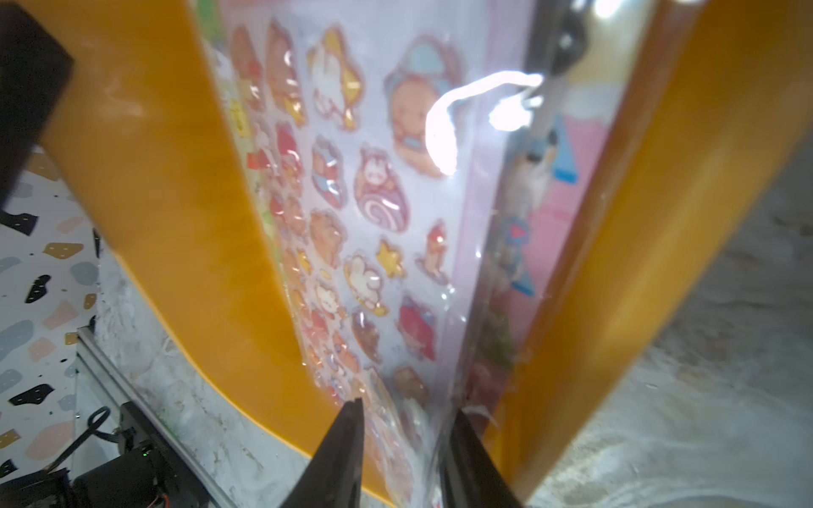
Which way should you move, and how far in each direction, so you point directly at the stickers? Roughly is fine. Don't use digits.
left: one centimetre, then up: seven centimetres
